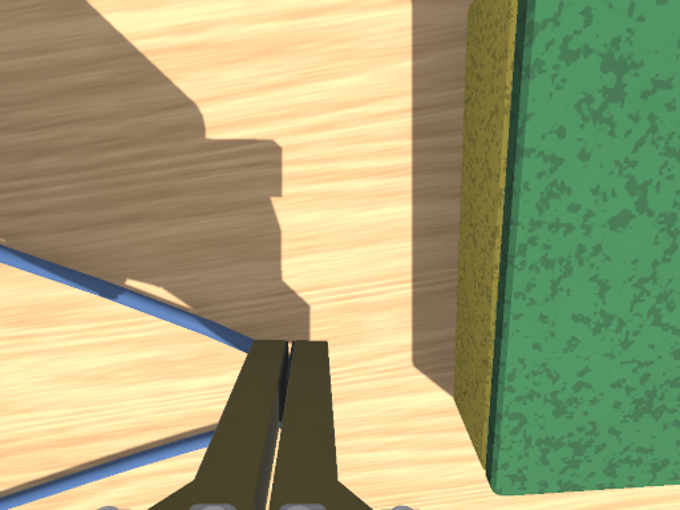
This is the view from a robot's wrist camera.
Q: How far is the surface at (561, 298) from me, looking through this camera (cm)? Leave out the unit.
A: 9.1
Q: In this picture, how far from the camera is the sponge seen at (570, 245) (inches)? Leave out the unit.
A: 3.4
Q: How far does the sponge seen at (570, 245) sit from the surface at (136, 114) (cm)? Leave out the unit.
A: 10.4
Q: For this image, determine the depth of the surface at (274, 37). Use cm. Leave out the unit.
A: 10.7
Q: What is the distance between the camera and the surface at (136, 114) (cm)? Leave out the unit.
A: 11.2
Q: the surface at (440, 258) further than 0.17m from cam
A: no
